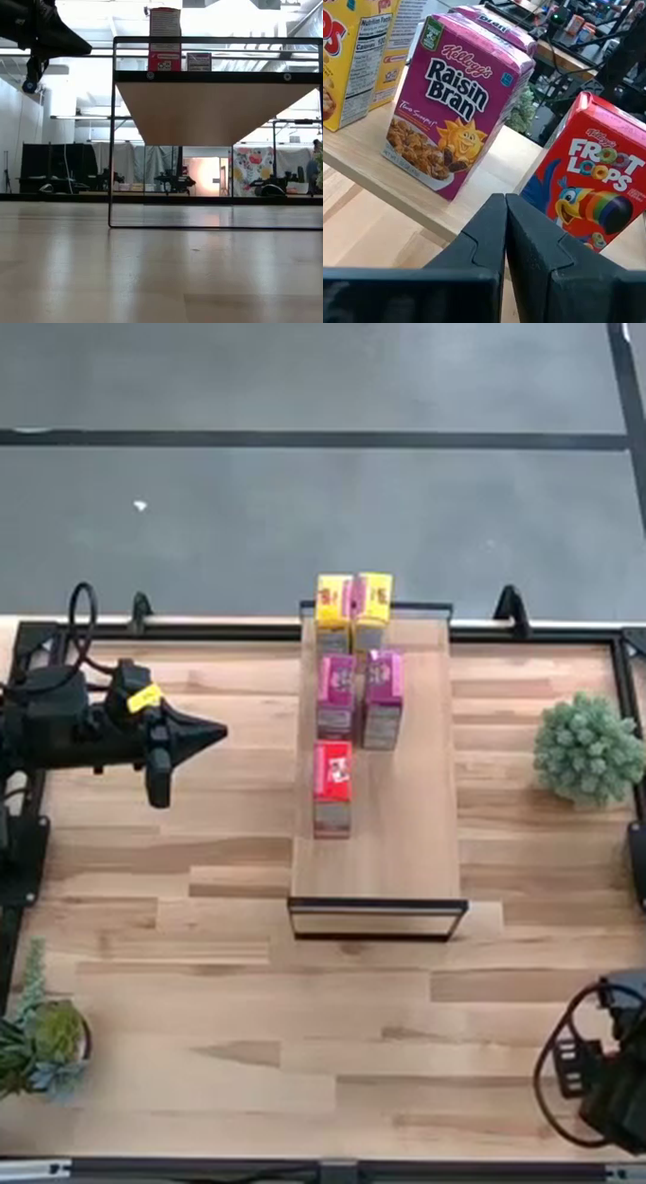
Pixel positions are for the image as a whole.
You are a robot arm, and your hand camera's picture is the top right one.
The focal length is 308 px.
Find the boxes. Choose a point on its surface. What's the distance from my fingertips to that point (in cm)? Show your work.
Where the fingertips would meet: pixel (507, 209), depth ≈ 11.0 cm
Boxes: pixel (449, 115), depth ≈ 21.8 cm
Ahead = object depth − fingertip depth = 21.8 − 11.0 = 10.8 cm
Right of the fingertips ≈ -3.1 cm
Down from the fingertips ≈ -4.7 cm
Distance = √(ahead² + right² + down²) = √(10.8² + (-3.1)² + (-4.7)²) = 12.2 cm
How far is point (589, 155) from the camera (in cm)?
19.3
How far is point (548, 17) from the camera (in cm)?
178.7
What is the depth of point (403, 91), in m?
0.223
